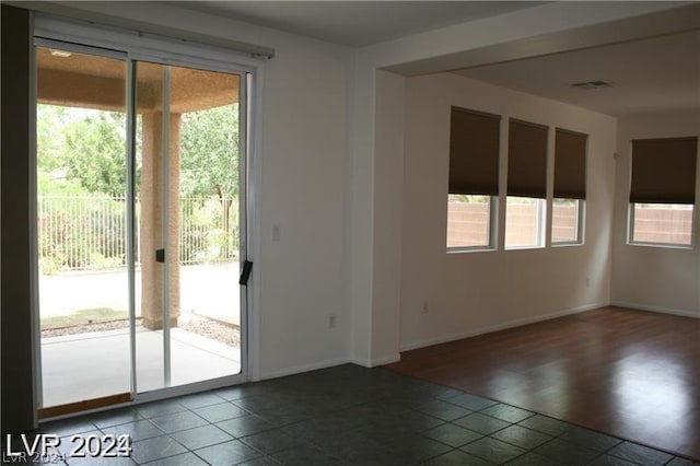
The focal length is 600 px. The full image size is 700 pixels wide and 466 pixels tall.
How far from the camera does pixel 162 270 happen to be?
401 cm

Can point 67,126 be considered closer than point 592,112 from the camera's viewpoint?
Yes

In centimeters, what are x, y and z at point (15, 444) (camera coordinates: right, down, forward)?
(-179, 114, 320)

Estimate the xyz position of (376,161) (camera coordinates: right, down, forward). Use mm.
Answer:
(217, -580, 4824)

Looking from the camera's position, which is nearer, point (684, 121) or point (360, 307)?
point (360, 307)

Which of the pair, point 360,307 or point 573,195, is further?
point 573,195

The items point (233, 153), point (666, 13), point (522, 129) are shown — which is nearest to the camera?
point (666, 13)

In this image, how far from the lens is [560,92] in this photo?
641 cm

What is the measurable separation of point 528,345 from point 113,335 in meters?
3.80

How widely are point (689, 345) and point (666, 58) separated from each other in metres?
2.86

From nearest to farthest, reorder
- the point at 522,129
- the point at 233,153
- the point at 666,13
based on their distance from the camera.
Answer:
the point at 666,13 < the point at 233,153 < the point at 522,129

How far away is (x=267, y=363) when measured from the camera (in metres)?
4.49

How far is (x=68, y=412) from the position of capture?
3611 millimetres

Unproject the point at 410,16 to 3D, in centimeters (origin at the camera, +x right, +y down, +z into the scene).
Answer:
(41, -145, 401)

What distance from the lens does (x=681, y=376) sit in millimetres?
4793

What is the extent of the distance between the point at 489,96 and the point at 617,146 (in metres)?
3.03

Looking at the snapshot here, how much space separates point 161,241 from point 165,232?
7cm

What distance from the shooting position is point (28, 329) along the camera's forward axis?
3.41 metres

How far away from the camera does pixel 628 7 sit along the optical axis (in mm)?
3260

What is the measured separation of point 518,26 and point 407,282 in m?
2.44

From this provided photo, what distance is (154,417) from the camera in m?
3.65

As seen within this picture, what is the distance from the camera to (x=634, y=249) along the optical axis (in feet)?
26.5

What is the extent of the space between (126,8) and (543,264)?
5.18 m
